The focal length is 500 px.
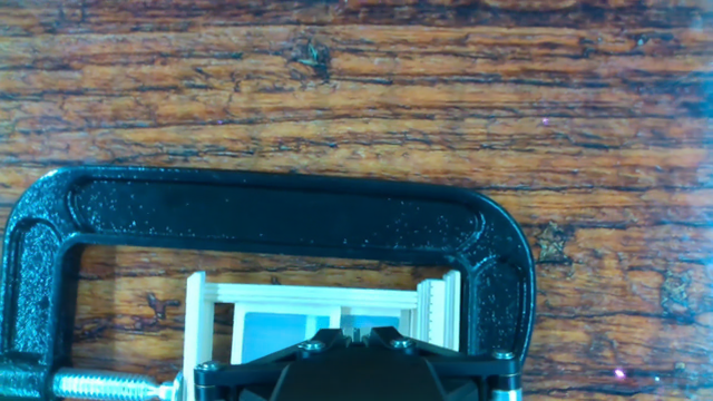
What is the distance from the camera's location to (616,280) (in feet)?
0.967

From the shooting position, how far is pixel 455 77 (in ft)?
0.973

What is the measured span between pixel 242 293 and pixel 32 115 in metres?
0.164

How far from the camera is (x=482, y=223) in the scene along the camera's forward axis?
0.280 meters

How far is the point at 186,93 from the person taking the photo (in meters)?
0.297

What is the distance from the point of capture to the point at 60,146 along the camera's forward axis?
296 millimetres

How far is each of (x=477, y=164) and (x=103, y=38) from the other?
0.233 meters

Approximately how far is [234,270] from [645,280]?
24.0 cm

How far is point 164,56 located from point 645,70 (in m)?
0.283

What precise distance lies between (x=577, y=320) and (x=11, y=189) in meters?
0.340

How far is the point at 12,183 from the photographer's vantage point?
11.65 inches

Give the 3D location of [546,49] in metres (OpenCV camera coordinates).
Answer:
(0.109, -0.093, 0.297)

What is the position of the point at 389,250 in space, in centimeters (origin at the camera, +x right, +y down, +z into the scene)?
(1.6, 2.4, 28.1)

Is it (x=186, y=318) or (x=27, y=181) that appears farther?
(x=27, y=181)

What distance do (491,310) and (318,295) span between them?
96 mm

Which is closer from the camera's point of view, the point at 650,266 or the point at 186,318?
the point at 186,318

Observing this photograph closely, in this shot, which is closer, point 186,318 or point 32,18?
point 186,318

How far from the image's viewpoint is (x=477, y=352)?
273mm

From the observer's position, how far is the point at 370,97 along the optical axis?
297 mm

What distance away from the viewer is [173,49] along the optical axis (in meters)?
0.297

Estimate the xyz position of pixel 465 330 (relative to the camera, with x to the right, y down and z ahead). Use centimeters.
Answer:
(5.6, 6.6, 27.2)
